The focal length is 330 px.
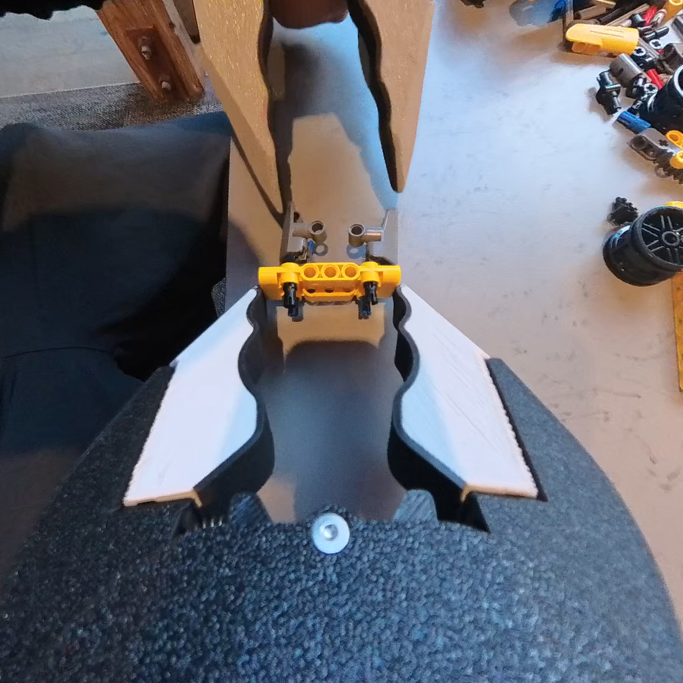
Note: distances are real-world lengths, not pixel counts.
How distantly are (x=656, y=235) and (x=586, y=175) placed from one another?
0.051 m

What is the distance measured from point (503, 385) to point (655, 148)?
7.14 inches

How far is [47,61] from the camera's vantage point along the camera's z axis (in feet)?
3.675

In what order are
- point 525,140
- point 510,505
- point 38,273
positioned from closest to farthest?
point 510,505
point 525,140
point 38,273

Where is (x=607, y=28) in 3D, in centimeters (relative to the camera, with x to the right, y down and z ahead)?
(15.2, -17.9, 18.2)

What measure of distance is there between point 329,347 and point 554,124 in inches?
6.95

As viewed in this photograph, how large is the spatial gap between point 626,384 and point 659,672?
0.447ft

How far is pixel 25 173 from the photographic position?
0.969ft

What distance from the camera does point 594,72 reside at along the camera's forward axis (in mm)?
186

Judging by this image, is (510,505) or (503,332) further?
(503,332)

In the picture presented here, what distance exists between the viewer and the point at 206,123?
347 mm

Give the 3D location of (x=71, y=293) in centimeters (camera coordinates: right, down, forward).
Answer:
(-23.9, -4.3, 28.2)

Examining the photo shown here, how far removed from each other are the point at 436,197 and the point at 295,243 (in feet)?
0.271

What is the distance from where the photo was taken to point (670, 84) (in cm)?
16.1

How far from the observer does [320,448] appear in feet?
0.482

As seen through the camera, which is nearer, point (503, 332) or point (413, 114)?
point (413, 114)

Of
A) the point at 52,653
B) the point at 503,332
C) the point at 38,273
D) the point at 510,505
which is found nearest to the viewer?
the point at 52,653

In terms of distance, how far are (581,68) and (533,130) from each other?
5.5cm

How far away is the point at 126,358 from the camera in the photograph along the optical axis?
0.317 m

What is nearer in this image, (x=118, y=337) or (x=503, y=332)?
(x=503, y=332)

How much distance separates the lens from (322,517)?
6.3 centimetres

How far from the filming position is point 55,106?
1.066 m

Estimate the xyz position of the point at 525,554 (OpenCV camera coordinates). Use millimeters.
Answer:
(29, 34, 56)
